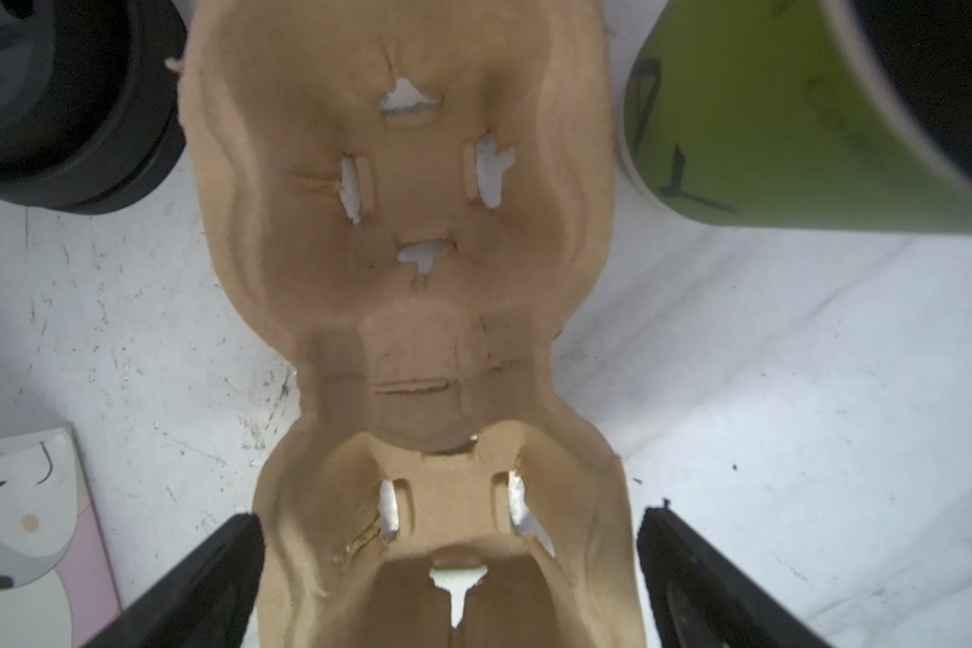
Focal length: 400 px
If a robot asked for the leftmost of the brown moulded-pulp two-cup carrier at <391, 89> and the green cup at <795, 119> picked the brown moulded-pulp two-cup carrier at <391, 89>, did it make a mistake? no
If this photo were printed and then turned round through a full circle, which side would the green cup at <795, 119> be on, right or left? right
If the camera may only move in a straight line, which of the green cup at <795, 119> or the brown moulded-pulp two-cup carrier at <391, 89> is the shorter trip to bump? the green cup
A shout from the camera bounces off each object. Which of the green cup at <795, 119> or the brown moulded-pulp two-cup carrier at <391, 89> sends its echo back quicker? the green cup
